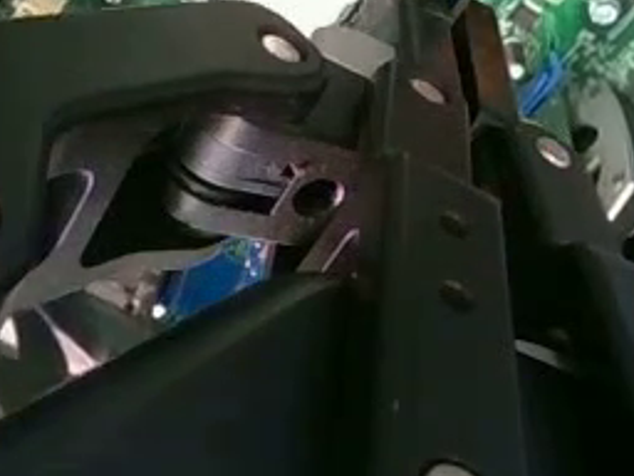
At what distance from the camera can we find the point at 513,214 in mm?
118

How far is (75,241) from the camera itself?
4.02 inches

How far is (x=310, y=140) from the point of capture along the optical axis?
114 millimetres

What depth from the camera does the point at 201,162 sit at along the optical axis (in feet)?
0.367

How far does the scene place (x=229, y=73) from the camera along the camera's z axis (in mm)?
106

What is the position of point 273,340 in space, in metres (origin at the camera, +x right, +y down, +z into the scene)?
(-0.003, 0.008, 0.083)

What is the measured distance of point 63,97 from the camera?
90mm

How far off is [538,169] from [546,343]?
0.028m

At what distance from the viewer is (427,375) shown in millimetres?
77

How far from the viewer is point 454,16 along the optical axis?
0.496 ft

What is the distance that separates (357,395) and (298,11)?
0.203m

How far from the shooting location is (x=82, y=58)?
0.315 ft

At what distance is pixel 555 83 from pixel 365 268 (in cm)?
18.8

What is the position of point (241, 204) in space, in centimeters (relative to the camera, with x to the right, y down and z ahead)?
(-0.9, -0.4, 11.6)

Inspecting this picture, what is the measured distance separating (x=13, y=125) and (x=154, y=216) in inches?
1.20

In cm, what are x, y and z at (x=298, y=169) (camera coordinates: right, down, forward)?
(-0.2, -0.8, 11.5)

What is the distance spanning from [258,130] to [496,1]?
0.170 metres
